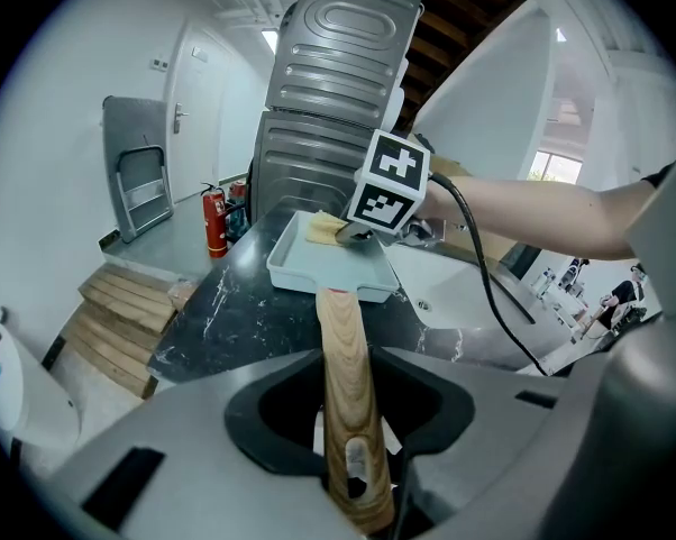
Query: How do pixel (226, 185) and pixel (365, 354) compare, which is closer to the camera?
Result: pixel (365, 354)
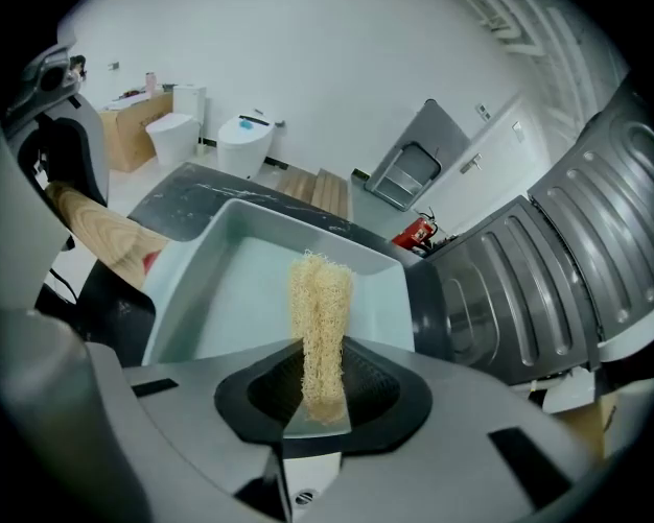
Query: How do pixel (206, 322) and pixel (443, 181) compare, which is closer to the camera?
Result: pixel (206, 322)
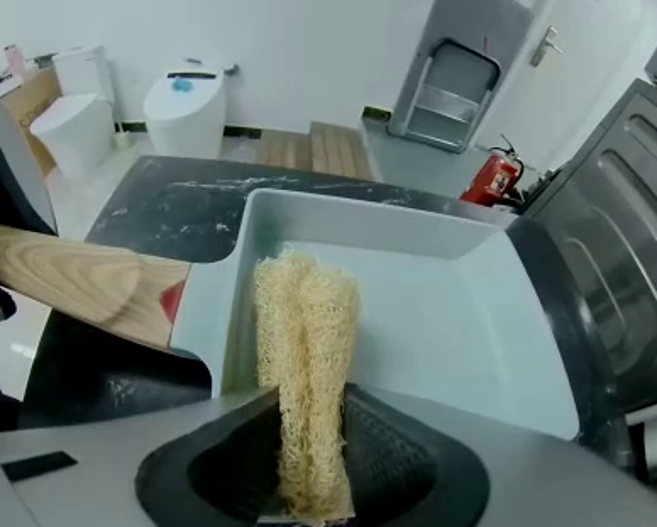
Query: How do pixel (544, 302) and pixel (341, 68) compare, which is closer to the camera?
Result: pixel (544, 302)
